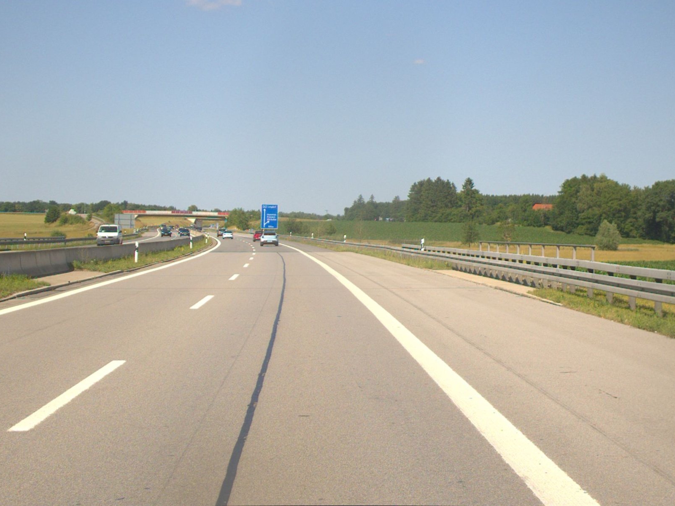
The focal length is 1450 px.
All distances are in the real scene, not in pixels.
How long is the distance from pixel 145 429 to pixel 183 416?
0.74 meters

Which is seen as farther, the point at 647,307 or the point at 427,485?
the point at 647,307

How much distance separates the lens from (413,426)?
37.4ft

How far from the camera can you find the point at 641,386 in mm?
14308

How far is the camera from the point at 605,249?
3536 cm

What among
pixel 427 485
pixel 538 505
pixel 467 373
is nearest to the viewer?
pixel 538 505

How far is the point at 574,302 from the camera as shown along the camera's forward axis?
98.7ft

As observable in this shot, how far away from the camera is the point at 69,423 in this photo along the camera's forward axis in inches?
453

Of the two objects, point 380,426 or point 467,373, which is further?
point 467,373

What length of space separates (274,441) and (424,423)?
60.1 inches

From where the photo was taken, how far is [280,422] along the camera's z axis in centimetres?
1143

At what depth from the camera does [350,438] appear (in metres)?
10.7

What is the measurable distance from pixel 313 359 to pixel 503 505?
9.05m

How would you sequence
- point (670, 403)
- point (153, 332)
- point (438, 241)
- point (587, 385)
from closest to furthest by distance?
point (670, 403), point (587, 385), point (153, 332), point (438, 241)

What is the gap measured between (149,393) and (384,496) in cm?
567

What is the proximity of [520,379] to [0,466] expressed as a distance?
22.6 feet

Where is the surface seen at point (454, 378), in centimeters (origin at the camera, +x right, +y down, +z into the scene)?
(121, 129, 1497)

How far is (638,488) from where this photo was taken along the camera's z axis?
8.74 m

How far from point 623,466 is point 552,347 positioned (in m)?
9.70

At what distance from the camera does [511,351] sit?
1830cm

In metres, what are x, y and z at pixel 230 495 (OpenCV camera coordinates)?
(-0.62, 1.39, 8.35)

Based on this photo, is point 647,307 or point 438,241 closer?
point 647,307

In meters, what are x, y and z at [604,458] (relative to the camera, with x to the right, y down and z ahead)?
(1.80, 1.38, 9.77)
